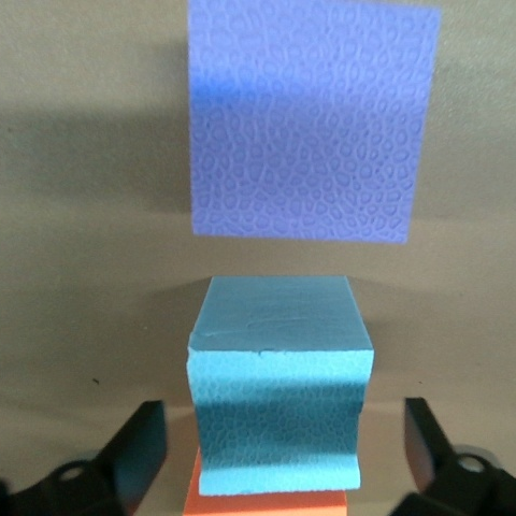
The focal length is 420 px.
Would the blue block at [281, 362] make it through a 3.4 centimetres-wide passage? No
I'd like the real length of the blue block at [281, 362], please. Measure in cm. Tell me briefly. The physical length of the blue block at [281, 362] comes to roughly 7.9 centimetres.
